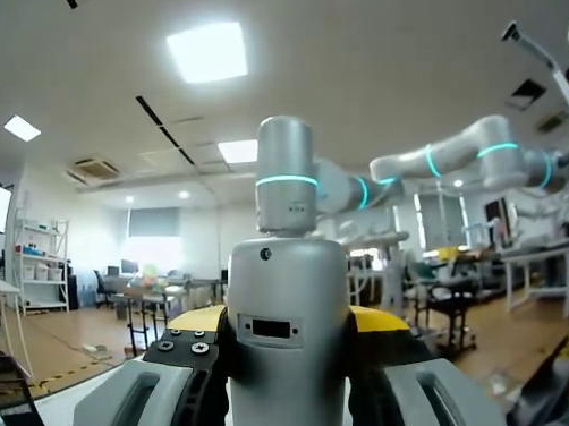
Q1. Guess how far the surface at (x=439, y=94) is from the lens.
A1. 2.05 m

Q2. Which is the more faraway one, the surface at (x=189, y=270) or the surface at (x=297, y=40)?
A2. the surface at (x=189, y=270)

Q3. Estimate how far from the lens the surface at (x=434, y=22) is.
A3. 1.16 m

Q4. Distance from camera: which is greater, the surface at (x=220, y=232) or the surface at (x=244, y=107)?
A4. the surface at (x=220, y=232)

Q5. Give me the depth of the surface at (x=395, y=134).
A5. 2.97 m

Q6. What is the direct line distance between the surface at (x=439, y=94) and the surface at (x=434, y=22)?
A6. 1.07 m

